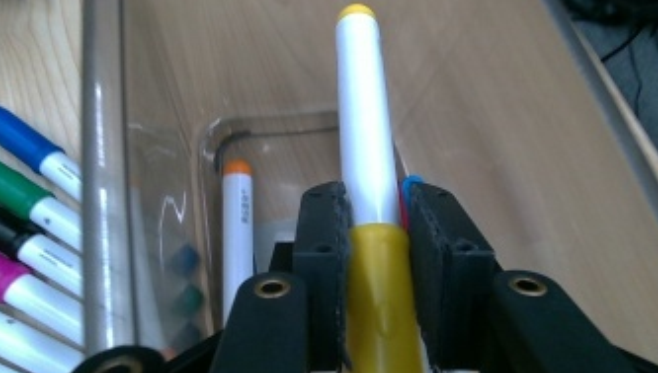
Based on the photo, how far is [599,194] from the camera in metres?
0.154

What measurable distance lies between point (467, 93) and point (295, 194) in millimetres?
108

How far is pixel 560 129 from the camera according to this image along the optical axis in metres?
0.165

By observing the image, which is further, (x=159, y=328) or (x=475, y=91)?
(x=475, y=91)

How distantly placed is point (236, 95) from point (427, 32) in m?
0.120

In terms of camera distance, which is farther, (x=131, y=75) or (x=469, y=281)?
(x=131, y=75)

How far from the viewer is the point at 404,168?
0.268 metres

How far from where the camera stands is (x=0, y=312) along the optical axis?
0.613ft

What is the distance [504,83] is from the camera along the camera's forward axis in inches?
7.42

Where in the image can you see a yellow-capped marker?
(364, 149)

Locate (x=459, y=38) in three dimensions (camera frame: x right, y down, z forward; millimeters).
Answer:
(63, -72, 206)

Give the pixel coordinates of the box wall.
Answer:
(103,149)

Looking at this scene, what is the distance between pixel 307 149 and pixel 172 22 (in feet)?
0.337

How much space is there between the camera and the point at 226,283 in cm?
21.0

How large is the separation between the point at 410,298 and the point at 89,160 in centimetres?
7.9

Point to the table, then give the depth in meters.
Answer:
(0, 62), 0.247 meters

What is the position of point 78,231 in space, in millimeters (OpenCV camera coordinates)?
(-119, 22, 205)

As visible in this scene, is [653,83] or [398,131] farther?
[653,83]

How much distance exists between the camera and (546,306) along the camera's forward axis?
2.44 inches

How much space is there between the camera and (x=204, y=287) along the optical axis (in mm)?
217
